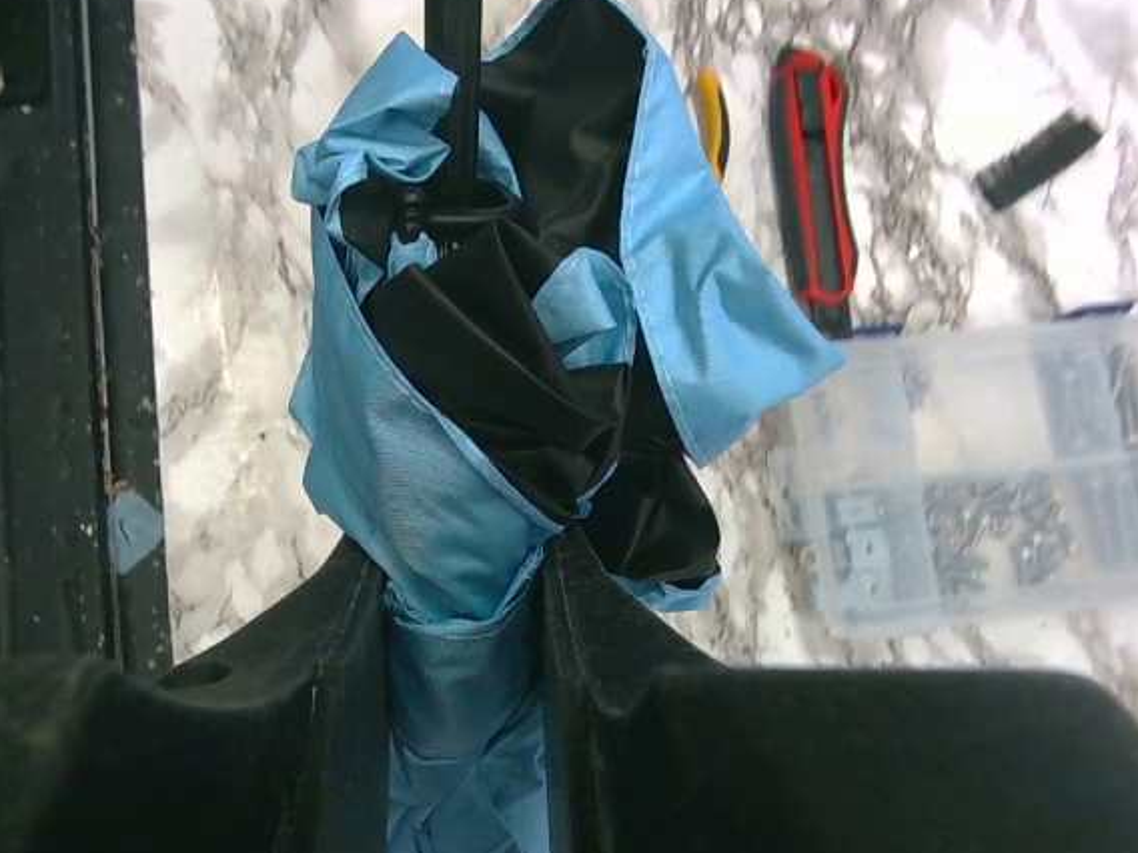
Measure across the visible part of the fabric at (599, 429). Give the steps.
Actual span ≈ 7.3 cm
Edges: (308, 489), (808, 386)
Apparent span = √((808 − 308)² + (489 − 386)²) = 510 px
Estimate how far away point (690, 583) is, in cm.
13.6
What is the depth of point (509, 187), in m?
0.104
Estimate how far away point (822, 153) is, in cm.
41.1
